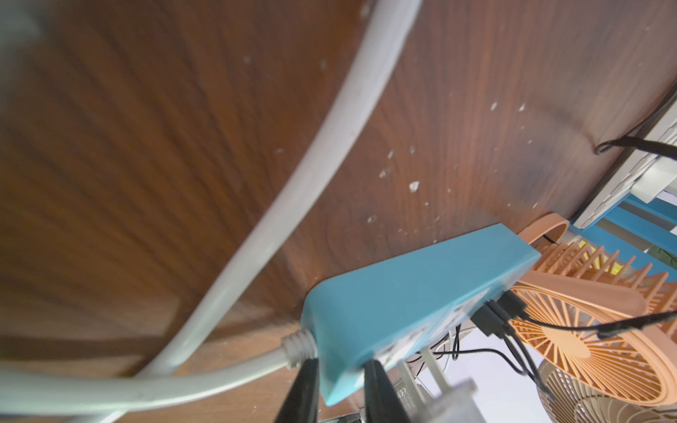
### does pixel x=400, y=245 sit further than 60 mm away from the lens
Yes.

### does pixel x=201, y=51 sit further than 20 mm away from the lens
Yes.

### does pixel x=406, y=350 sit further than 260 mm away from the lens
No.

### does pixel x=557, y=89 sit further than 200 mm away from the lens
No.

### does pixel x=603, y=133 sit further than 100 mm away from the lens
Yes.

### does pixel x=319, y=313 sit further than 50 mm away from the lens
Yes.

